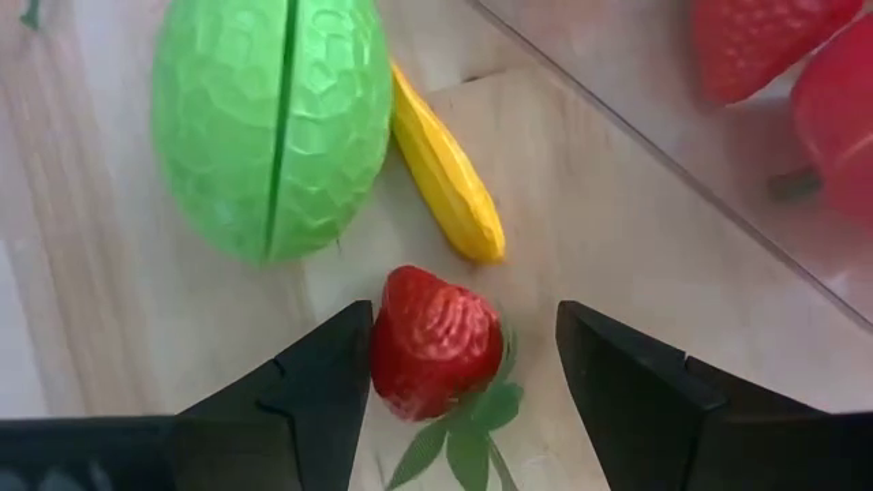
Q1. Is it wrong to say the lime-green fruit seen at (273,123) isn't to the left of the red strawberry seen at (435,358)?
A1. Yes.

Q2. To tow the lime-green fruit seen at (273,123) closer to the centre of the photo, which side of it should the rope be tied to, left or right?
A2. Right.

